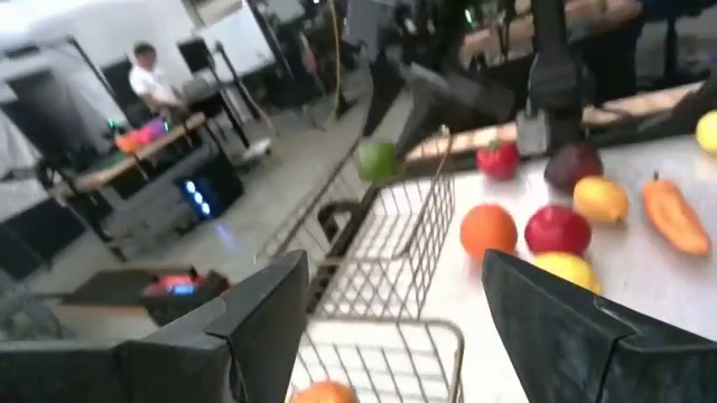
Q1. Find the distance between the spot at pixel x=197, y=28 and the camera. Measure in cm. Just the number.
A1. 473.7

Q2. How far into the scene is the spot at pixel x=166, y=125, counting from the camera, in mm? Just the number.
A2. 3471

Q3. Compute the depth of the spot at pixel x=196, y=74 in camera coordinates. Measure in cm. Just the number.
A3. 386.9

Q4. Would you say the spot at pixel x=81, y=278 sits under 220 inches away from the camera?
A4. Yes

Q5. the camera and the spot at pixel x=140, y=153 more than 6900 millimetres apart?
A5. No

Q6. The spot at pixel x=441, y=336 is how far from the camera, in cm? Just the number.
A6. 41.6

